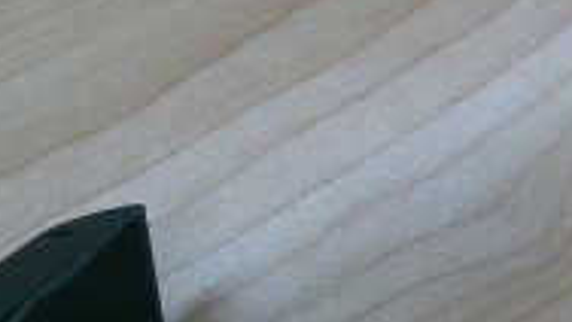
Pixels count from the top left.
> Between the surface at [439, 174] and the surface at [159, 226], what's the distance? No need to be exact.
The distance is about 2 inches.
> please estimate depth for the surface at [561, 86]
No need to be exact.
Approximately 6 inches.
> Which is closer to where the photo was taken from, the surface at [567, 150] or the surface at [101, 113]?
Looks like the surface at [567, 150].
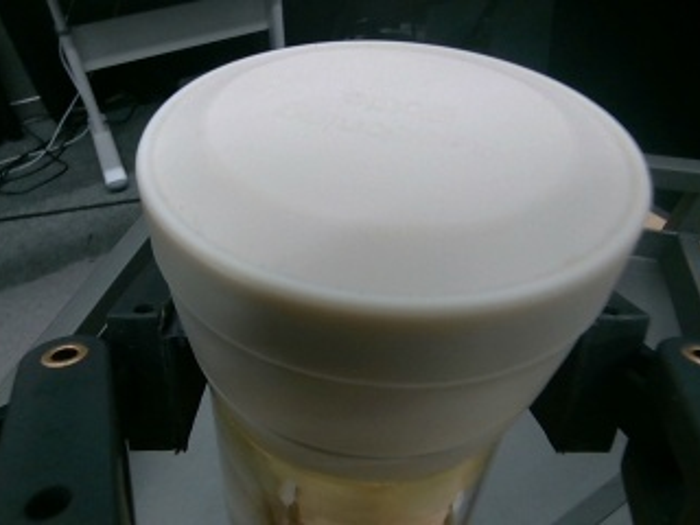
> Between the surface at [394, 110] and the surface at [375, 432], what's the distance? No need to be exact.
The distance is about 2 inches.
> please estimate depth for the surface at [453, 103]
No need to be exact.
Approximately 3 inches.
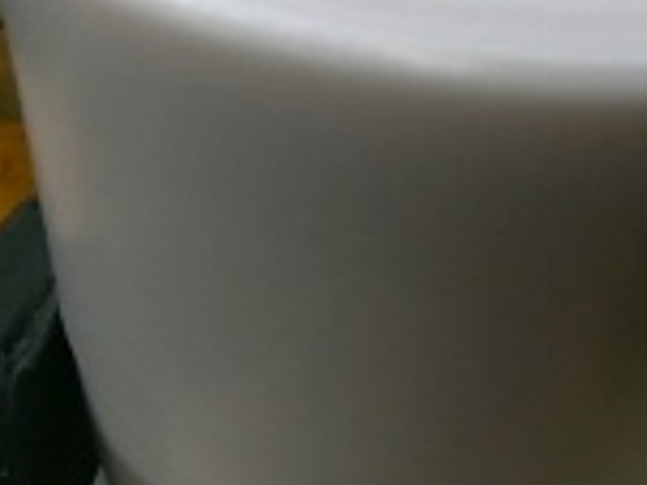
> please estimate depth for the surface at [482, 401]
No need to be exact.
Approximately 2 inches.
